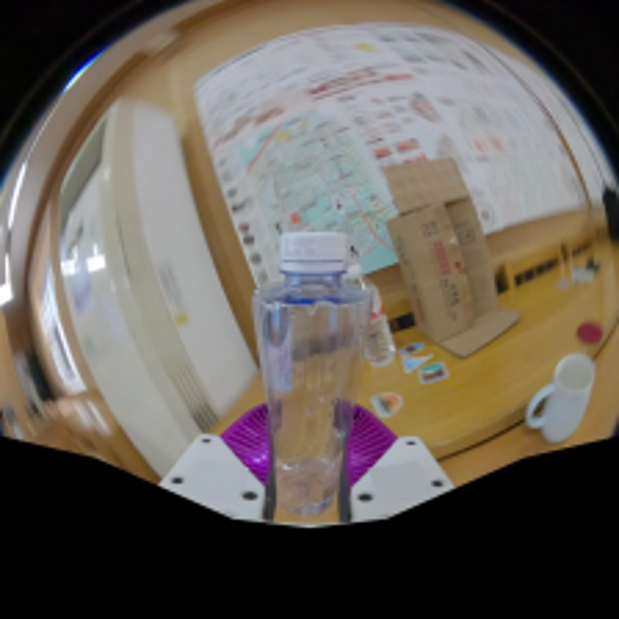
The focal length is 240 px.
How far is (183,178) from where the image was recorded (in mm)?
658

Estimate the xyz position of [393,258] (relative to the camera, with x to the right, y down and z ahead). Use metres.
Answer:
(0.245, -0.147, 0.668)

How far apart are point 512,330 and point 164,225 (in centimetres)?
89.6

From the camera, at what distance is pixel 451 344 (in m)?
0.456

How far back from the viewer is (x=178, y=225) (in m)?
0.599

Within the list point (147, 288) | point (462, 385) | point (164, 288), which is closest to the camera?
point (462, 385)

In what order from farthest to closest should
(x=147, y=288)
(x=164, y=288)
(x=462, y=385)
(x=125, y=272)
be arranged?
(x=164, y=288), (x=147, y=288), (x=125, y=272), (x=462, y=385)

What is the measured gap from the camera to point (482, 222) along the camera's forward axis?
1.872 ft

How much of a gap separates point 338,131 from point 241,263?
1.791 feet

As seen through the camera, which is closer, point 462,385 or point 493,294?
point 462,385

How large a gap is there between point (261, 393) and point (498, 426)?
0.545 metres

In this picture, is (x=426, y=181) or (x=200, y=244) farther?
(x=200, y=244)

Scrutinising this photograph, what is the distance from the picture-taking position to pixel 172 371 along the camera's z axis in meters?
0.468

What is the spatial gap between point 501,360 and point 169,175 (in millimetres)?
986

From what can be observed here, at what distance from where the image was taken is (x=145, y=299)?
0.449m

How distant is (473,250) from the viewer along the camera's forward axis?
47.3cm

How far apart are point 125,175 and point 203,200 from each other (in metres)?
0.351

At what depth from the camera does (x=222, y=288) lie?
74.1 cm

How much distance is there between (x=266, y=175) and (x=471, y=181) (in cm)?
66.4

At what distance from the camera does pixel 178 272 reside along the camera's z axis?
1.846 ft

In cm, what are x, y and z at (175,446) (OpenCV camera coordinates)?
(-37.3, 38.3, 50.9)

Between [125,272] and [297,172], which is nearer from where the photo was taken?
[125,272]

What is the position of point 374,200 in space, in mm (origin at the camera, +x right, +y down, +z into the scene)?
(190, -318, 643)
